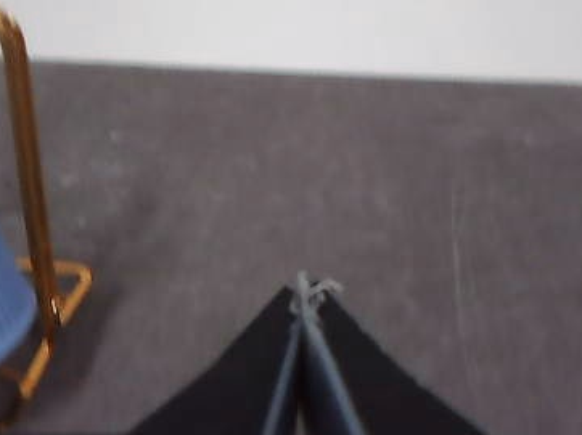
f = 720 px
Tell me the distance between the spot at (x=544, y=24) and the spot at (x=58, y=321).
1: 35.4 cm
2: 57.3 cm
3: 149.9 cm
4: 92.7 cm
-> 2
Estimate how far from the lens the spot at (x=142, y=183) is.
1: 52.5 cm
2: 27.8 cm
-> 1
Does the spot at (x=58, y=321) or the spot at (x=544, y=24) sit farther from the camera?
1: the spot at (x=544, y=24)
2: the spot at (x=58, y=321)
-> 1
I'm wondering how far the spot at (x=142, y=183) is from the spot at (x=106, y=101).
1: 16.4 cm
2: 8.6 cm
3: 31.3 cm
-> 1
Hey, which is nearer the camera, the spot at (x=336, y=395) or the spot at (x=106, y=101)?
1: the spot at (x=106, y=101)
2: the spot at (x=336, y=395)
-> 2
